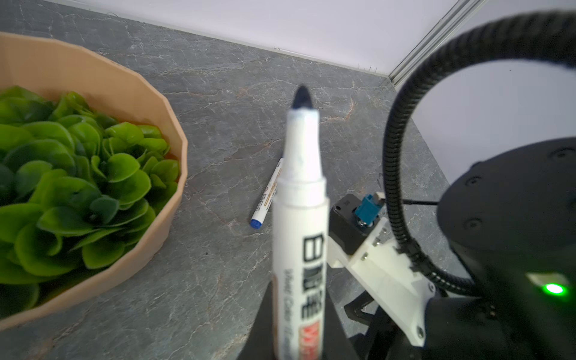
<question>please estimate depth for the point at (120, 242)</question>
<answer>0.102 m</answer>
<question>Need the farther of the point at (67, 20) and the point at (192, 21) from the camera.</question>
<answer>the point at (192, 21)</answer>
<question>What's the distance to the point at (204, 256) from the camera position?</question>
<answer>0.211 m</answer>
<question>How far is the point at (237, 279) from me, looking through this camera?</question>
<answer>0.216 m</answer>
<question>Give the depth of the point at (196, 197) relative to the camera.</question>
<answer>0.232 m</answer>
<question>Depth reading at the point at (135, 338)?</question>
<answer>0.166 m</answer>
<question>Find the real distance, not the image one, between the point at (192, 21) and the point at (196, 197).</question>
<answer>0.304 m</answer>
